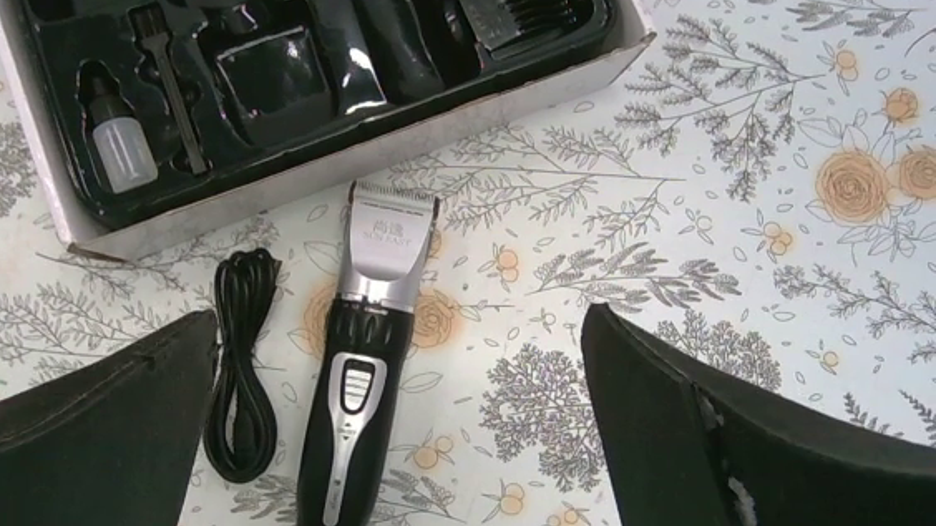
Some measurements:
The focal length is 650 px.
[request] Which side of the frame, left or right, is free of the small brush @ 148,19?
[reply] Right.
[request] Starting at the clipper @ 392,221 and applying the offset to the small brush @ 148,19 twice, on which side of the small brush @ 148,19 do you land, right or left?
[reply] Left.
